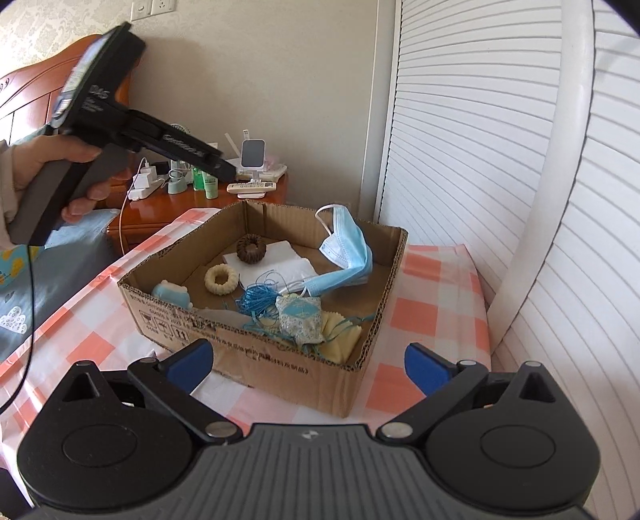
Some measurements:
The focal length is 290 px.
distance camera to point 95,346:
28.7 cm
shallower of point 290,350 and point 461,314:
point 290,350
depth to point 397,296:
37.4 cm
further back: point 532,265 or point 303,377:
point 532,265
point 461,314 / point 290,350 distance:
25.1 cm
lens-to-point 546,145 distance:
25.8 cm
